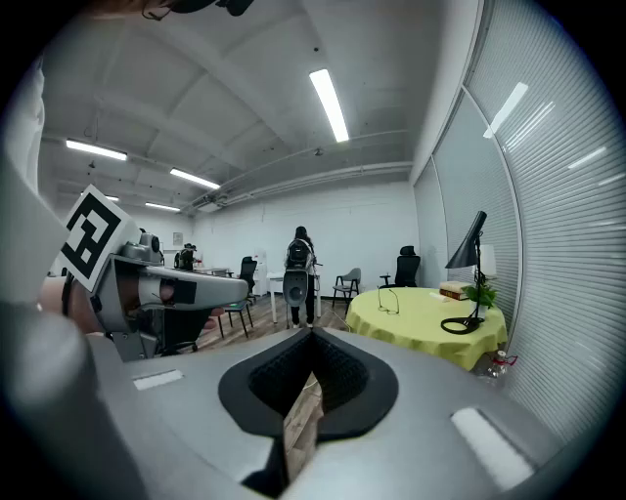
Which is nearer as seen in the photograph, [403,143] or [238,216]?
[403,143]

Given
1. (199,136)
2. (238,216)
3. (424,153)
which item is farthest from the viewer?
(238,216)

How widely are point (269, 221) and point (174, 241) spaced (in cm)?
462.0

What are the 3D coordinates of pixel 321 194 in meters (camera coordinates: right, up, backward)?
(0.232, 1.432, -3.549)

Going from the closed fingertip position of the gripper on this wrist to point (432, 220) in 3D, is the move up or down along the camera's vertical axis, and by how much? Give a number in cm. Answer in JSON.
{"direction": "up", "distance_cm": 53.4}

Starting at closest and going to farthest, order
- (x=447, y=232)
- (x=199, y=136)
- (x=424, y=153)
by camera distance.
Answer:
1. (x=447, y=232)
2. (x=424, y=153)
3. (x=199, y=136)

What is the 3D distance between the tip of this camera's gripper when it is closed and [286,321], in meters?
2.522

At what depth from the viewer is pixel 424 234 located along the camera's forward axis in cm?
223.1

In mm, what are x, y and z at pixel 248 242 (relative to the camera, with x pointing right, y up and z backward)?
(-1959, 283, -4364)

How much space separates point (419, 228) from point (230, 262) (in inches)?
213.06

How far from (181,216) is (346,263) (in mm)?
6895

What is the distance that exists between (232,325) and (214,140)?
3951 mm

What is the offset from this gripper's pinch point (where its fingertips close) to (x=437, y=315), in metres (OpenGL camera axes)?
(0.694, -0.299, -0.517)

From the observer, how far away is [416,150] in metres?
1.963

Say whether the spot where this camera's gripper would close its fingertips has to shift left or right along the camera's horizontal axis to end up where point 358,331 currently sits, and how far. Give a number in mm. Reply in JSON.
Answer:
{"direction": "right", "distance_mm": 261}

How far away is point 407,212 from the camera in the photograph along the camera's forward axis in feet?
9.074

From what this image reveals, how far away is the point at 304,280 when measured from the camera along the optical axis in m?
1.869

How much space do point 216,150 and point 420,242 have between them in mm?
5125

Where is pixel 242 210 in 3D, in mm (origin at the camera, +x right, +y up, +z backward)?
(-2329, 1381, -4545)

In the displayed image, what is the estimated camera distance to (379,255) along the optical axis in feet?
9.886

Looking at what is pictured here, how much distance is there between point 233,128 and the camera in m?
2.391

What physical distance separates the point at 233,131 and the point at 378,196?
3553 millimetres

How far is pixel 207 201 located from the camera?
4150 millimetres

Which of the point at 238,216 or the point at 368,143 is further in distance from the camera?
the point at 238,216

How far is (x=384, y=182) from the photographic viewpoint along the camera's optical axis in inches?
117.18

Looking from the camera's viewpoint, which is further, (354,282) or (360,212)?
(360,212)

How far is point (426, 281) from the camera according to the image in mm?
2141
